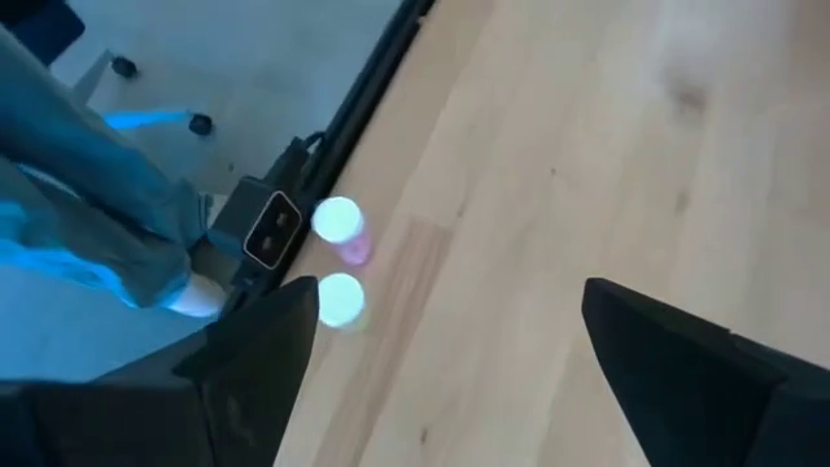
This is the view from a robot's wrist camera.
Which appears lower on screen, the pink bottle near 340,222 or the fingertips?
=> In the frame, the fingertips appear lower than the pink bottle near 340,222.
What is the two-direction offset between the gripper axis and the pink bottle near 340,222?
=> To line the gripper up with the pink bottle near 340,222 in its own frame, it should move 5.2 cm left and 2.3 cm down.
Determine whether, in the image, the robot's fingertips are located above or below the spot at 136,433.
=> The robot's fingertips appear above the spot at 136,433 in the image.
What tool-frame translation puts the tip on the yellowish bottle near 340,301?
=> Shift 4.9 cm left, 5.6 cm down and 9.4 cm forward.
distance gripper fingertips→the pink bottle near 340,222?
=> Around 13.6 cm to the pink bottle near 340,222.
